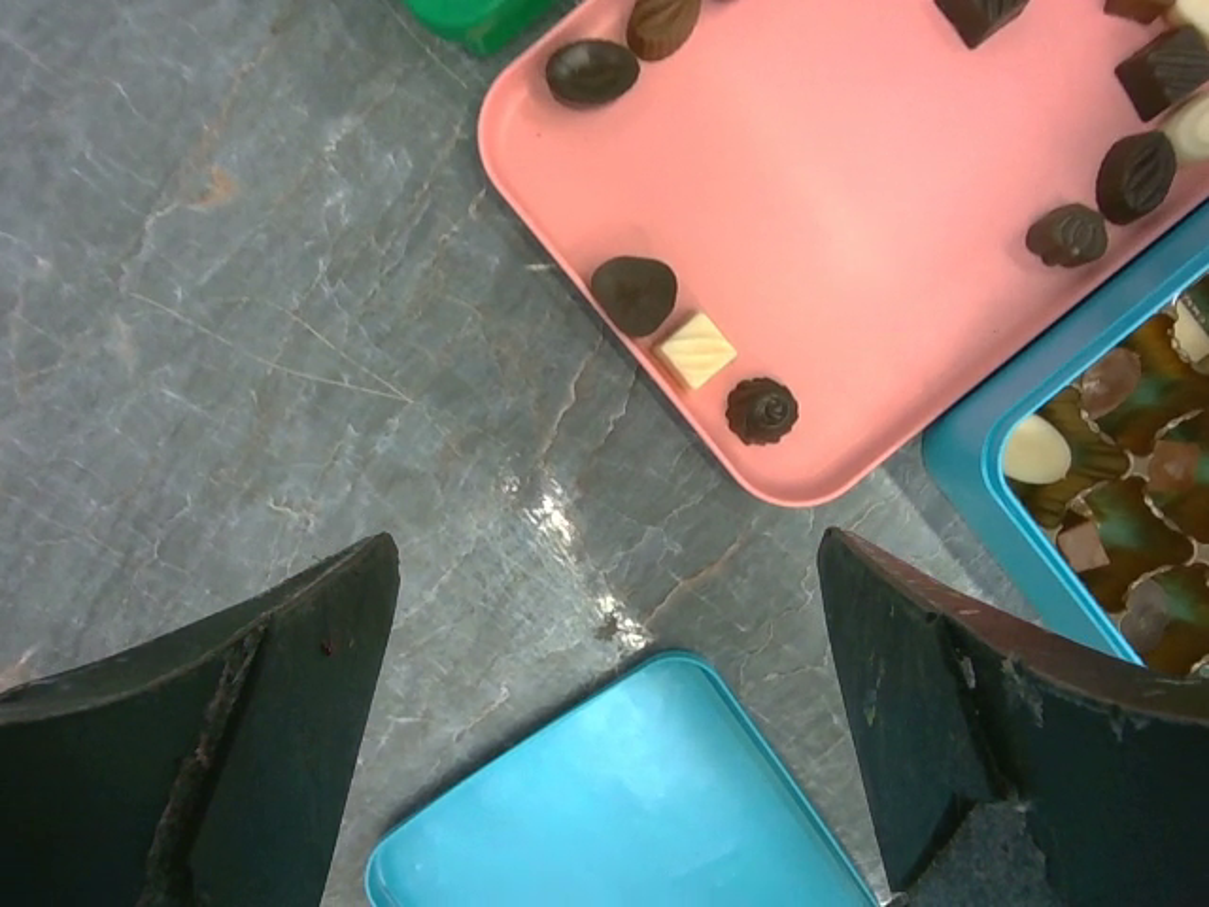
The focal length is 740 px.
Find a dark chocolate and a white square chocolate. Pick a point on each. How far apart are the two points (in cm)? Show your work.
Dark chocolate: at (1136, 174), depth ≈ 29.5 cm
White square chocolate: at (694, 350), depth ≈ 29.9 cm
Offset across the image ≈ 19.2 cm
Depth offset = 29.9 - 29.5 = 0.4 cm
Total distance = sqrt(offset across the image^2 + depth offset^2) = sqrt(19.2^2 + 0.4^2) = 19.2 cm
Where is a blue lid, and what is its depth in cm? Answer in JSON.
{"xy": [652, 798], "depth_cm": 33.3}
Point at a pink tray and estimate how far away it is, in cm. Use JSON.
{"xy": [837, 171], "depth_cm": 30.8}
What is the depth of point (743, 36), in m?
0.30
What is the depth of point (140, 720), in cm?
6.8
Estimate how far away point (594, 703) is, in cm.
32.8
